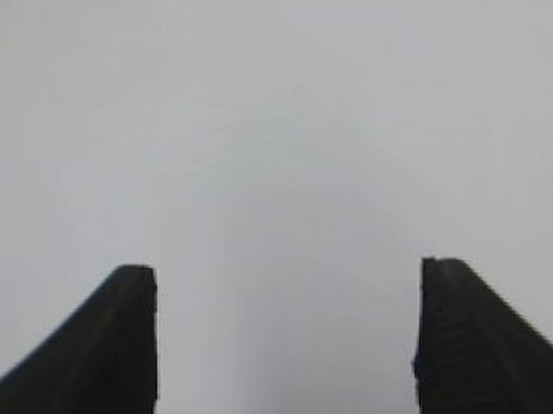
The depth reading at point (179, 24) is 19 inches.
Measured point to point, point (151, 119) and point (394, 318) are 7 inches apart.
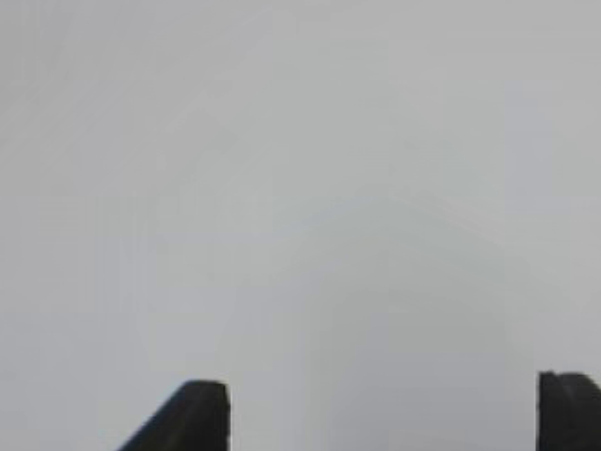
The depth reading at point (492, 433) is 14 inches.
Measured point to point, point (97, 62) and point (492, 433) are 12 inches apart.
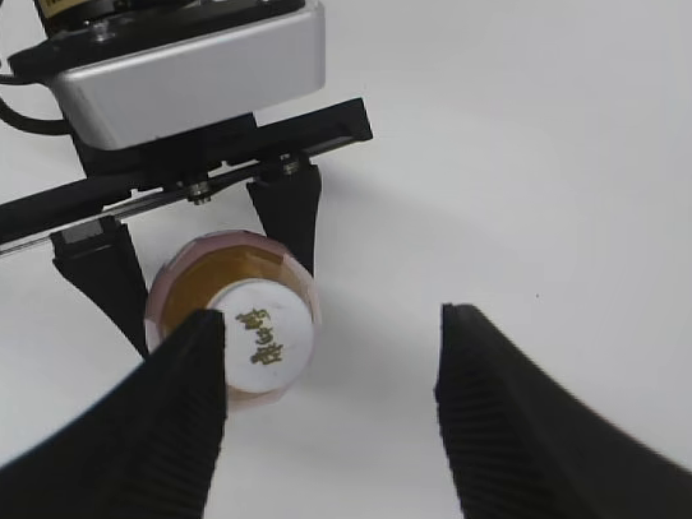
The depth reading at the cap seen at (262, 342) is 6 inches.
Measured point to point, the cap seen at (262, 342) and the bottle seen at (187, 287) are 2 inches apart.
